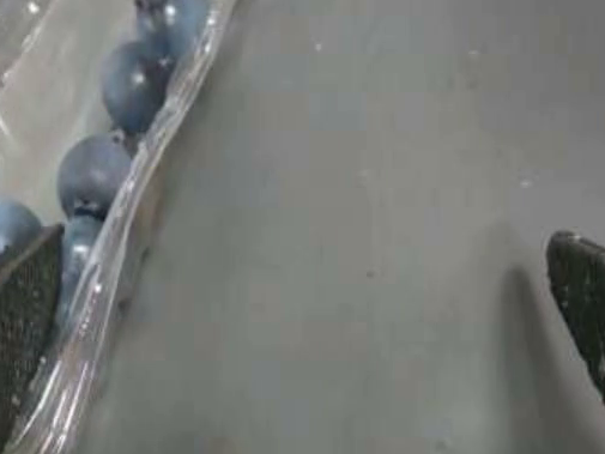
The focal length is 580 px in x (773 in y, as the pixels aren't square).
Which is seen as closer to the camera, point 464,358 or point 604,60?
point 464,358

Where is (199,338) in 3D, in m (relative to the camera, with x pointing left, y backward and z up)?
(0.024, -0.133, -0.019)

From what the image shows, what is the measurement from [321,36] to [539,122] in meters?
0.063

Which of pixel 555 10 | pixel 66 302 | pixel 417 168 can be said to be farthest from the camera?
pixel 555 10

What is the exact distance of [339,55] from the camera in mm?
170

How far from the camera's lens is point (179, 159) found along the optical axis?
157 millimetres

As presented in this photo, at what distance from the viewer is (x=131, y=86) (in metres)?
0.148

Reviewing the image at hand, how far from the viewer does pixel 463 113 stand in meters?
0.157

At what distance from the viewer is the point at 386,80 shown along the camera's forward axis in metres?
0.163

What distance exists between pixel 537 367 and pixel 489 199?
1.30 inches

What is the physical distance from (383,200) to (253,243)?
33 mm

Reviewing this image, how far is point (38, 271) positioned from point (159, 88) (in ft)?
0.187

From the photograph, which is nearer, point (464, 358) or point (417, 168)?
point (464, 358)

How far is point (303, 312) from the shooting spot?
13.5 centimetres

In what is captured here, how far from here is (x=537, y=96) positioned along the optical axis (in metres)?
0.157

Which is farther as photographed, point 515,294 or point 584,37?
point 584,37

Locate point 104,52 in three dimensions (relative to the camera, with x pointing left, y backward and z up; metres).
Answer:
(0.063, -0.178, 0.041)

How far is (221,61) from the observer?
0.564ft

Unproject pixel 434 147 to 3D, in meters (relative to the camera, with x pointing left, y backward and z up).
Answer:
(-0.033, -0.152, 0.015)

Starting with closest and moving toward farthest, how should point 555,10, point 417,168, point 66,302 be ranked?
point 66,302, point 417,168, point 555,10

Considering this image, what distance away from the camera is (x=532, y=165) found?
14.8 centimetres

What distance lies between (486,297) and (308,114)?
5.9 centimetres

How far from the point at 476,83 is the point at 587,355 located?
0.223ft
